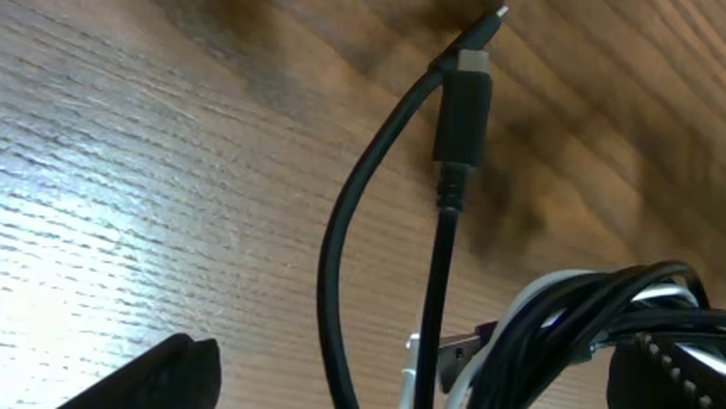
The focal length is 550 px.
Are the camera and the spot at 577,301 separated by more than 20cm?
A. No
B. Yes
A

